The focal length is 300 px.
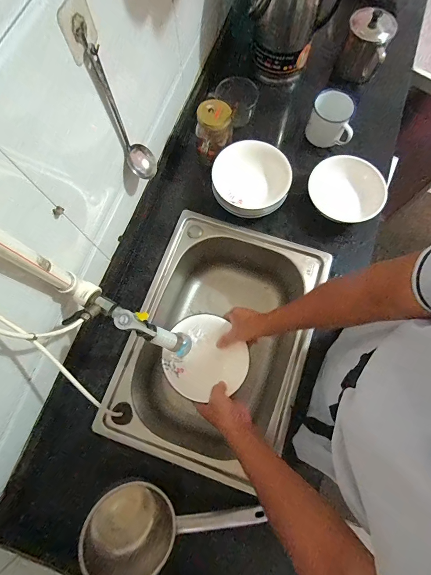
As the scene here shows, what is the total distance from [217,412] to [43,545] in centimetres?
35.4

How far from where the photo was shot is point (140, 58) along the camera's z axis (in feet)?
1.948

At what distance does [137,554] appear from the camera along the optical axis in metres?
0.462

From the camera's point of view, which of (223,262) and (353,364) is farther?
(223,262)

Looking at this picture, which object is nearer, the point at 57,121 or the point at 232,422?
the point at 232,422

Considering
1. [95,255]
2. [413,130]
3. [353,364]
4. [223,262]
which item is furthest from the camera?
[413,130]

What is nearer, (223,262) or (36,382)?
(36,382)

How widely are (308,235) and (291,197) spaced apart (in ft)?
0.323

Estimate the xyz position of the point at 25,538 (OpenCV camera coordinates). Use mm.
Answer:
(-313, 412, 490)

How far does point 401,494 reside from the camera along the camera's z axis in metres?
0.224

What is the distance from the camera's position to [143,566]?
1.491 feet

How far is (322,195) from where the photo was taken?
63.9 cm

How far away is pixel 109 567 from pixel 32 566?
138 millimetres

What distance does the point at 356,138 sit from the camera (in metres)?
0.966

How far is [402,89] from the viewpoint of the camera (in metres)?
0.844

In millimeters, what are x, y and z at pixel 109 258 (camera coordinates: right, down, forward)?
(-217, -60, 612)

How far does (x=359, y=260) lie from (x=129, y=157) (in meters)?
0.519

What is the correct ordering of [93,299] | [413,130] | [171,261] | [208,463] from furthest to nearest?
[413,130]
[171,261]
[208,463]
[93,299]

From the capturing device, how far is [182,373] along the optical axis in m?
0.592

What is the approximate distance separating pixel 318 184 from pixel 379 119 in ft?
1.554

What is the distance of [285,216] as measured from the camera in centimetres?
70.2

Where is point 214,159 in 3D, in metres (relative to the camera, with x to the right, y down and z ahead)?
(-0.001, -0.288, 0.672)

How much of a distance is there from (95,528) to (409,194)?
4.423 feet
